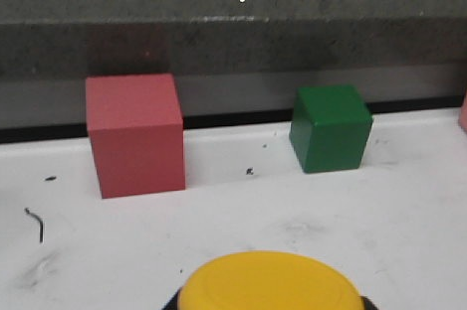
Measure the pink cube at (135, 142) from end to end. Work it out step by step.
Physical span: about 8.3 cm
Opposite edges: (132, 76), (138, 194)
Apparent span = sqrt((138 - 132)^2 + (194 - 76)^2) = 118 px
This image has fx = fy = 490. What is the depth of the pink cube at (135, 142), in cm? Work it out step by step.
Depth = focal length * physical span / apparent span = 490 * 8.3 / 118 = 34.5 cm
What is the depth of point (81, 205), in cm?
34.2
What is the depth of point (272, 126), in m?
0.426
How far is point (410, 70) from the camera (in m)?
0.425
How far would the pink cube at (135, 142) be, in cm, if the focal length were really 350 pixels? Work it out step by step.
Depth = focal length * physical span / apparent span = 350 * 8.3 / 118 = 24.6 cm
